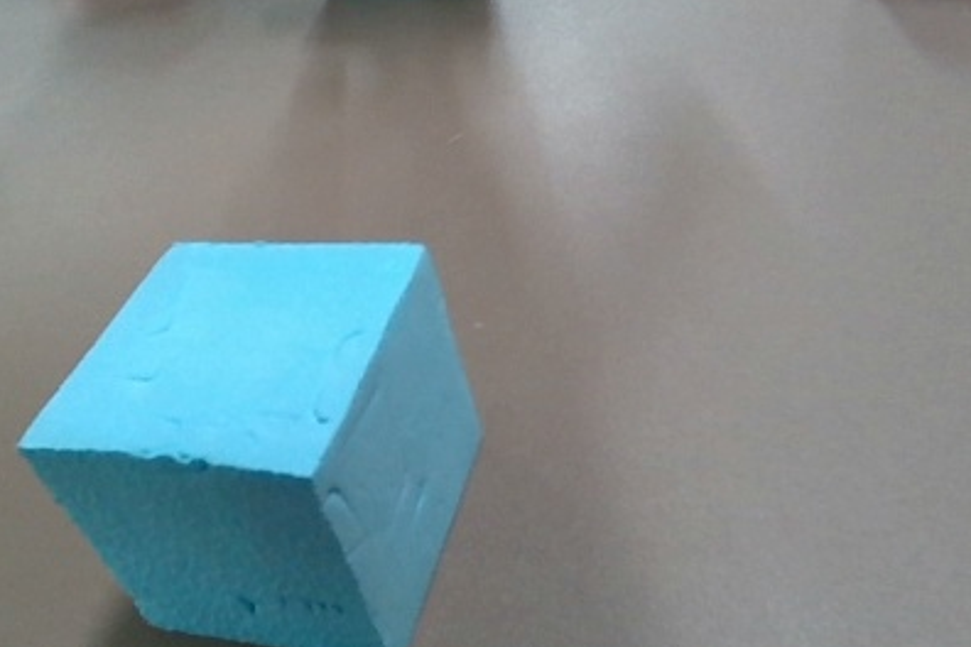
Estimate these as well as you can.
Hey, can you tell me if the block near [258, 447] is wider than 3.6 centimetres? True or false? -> True
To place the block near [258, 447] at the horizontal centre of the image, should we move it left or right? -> right
